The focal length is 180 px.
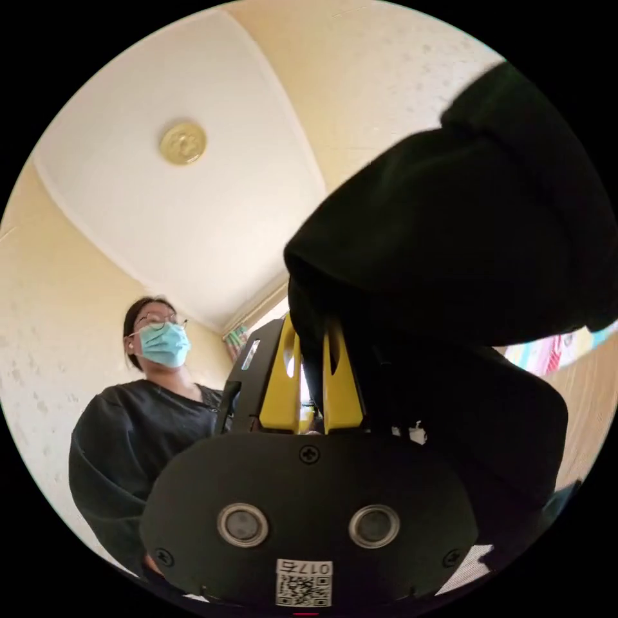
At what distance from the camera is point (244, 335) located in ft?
7.861

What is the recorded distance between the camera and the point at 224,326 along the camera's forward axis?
2.791m

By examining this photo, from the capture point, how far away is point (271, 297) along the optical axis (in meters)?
2.650
